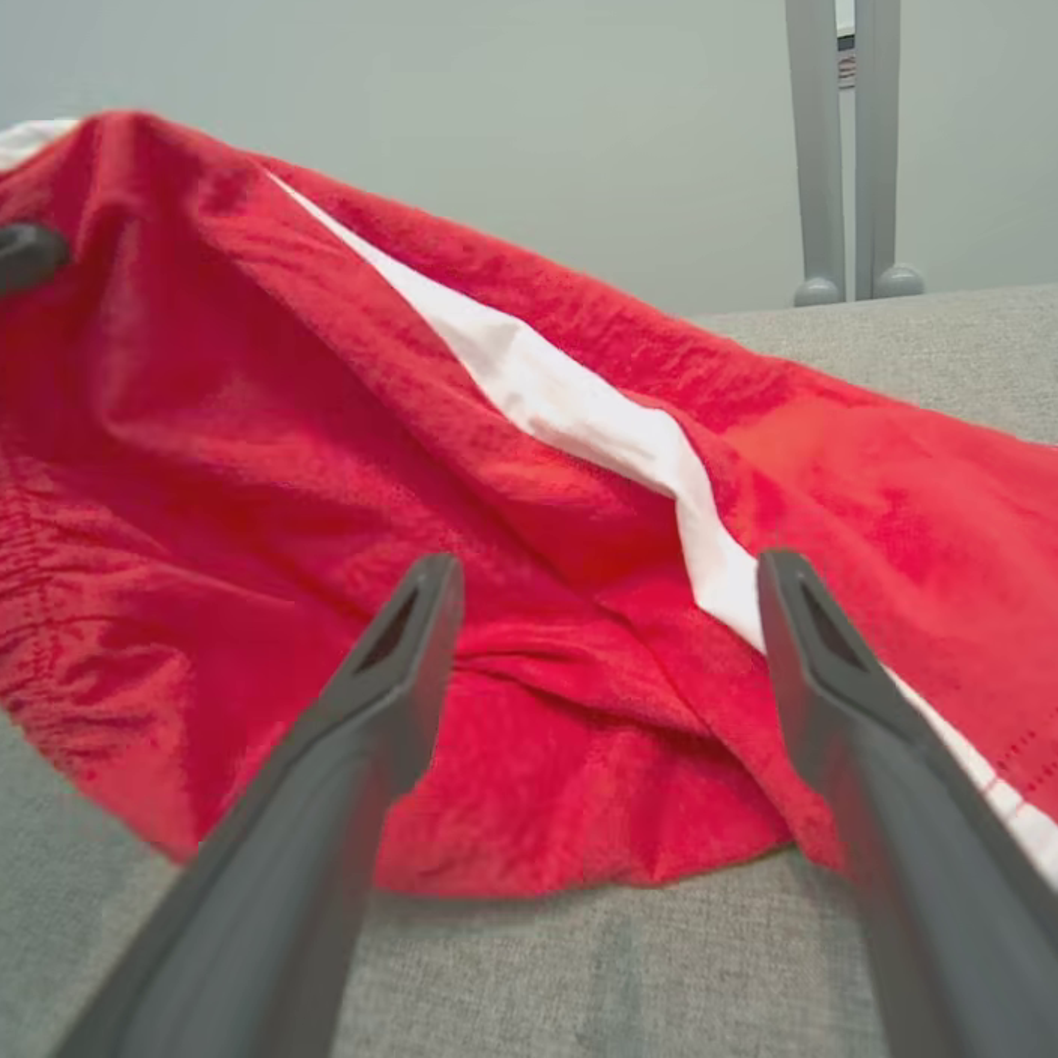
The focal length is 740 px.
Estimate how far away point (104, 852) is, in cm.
21.3
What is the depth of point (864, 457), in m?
0.19
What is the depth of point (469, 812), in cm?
17.2
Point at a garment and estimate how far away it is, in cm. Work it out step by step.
Location: (555, 576)
Endpoints: (489, 897), (672, 317)
Size in the image = √((672 - 489)² + (897 - 317)²) = 608 px
True size ≈ 15.8 cm
Depth = focal length × true size / size in the image = 740 × 15.8 / 608 = 19.2 cm
